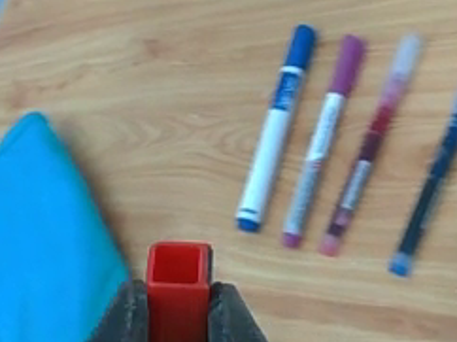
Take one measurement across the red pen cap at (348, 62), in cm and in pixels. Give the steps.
Real span ~ 3.7 cm
Edges: (341, 92), (355, 37)
Apparent span = sqrt((355 - 341)**2 + (92 - 37)**2) = 57 px
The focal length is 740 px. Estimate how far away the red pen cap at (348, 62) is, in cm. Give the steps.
Depth = focal length * real span / apparent span = 740 * 3.7 / 57 = 48.0 cm
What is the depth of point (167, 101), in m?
0.578
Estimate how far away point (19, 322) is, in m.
0.550
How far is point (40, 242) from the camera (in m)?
0.562
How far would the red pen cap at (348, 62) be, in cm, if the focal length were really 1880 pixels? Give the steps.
Depth = focal length * real span / apparent span = 1880 * 3.7 / 57 = 122.0 cm
